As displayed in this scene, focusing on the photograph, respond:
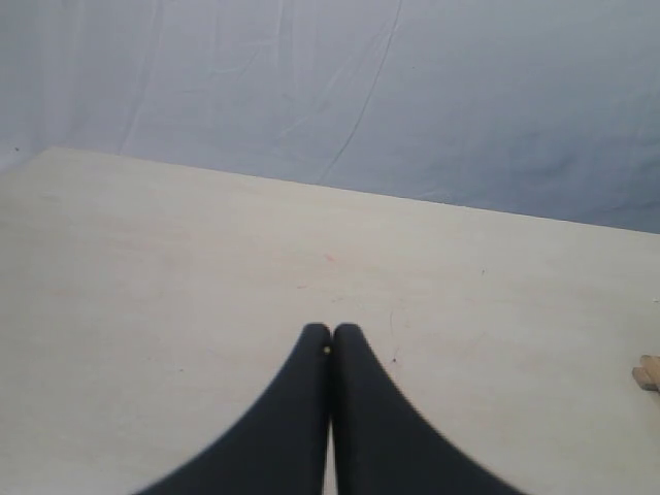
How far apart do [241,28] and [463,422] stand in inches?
19.69

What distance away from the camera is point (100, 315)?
0.412m

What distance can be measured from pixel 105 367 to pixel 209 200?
278mm

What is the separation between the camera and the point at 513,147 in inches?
27.59

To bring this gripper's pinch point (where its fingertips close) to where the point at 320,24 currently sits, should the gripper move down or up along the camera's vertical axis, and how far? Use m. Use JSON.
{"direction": "up", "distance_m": 0.276}

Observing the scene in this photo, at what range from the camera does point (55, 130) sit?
673mm

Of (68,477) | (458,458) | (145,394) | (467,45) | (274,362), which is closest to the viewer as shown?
(458,458)

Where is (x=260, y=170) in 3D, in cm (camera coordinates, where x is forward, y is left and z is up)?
(70.7, 9.4, 7.5)

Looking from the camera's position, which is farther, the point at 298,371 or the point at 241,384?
the point at 241,384

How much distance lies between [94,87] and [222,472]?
68.2cm

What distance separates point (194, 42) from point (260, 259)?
0.979 ft

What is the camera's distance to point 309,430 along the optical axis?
0.242 ft

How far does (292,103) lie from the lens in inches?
26.15

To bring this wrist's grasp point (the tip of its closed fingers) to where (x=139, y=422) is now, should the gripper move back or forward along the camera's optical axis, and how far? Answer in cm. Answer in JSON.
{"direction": "forward", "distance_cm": 20.9}

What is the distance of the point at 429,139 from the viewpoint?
69.2 centimetres

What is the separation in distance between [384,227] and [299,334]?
0.221 meters

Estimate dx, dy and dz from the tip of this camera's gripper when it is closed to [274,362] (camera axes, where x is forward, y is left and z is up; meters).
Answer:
(0.269, 0.042, -0.073)

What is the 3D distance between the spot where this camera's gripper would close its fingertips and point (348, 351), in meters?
0.020

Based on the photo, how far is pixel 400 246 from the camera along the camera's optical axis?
0.564 metres

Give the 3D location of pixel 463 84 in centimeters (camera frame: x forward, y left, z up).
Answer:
(65.8, -17.5, 18.1)

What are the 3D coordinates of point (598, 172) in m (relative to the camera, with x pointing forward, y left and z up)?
(0.722, -0.381, 0.073)

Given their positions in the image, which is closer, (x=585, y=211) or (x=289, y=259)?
(x=289, y=259)

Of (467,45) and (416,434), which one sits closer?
(416,434)

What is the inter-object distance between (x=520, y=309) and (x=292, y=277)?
22.0 cm

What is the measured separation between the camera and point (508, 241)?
606 mm

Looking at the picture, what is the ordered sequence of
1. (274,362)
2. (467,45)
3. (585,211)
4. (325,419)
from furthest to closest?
1. (585,211)
2. (467,45)
3. (274,362)
4. (325,419)

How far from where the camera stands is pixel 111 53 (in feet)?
2.065
